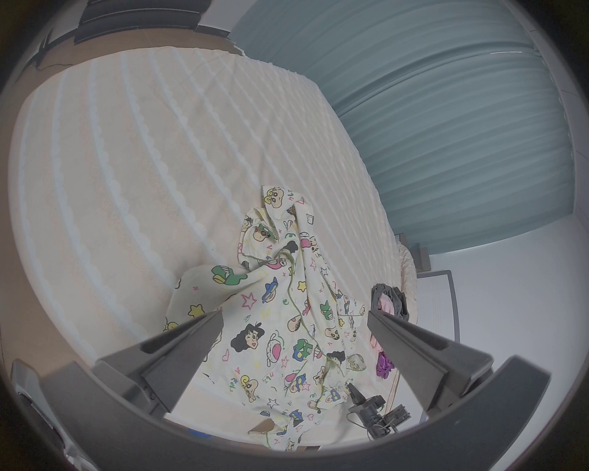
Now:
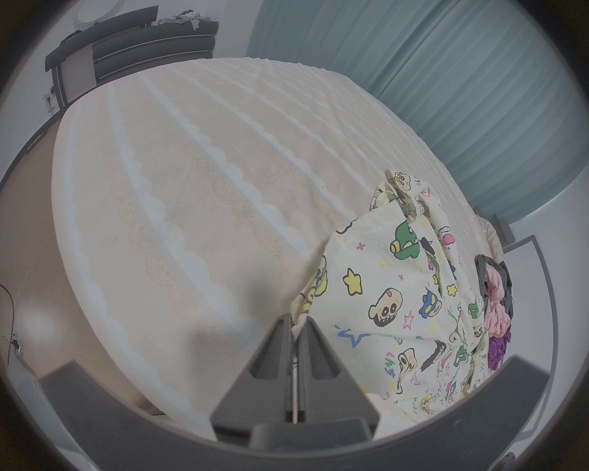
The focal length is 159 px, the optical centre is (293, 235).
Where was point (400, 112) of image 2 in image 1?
[357, 134]
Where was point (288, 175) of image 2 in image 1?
[185, 241]
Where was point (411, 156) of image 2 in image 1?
[337, 193]
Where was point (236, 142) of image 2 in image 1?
[149, 207]
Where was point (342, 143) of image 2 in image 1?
[252, 194]
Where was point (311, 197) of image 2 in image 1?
[200, 261]
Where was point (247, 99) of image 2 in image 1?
[173, 137]
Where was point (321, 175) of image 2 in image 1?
[215, 237]
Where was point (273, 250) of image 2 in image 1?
[167, 303]
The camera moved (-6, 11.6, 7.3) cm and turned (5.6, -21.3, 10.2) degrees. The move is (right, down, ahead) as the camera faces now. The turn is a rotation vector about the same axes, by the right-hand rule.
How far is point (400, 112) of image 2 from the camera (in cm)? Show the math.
Same point in image 1: (357, 134)
Lens distortion: too large to triangulate
Estimated depth ≈ 92.8 cm
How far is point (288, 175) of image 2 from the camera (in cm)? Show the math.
Same point in image 1: (185, 241)
Lens distortion: too large to triangulate
Estimated depth ≈ 16.7 cm
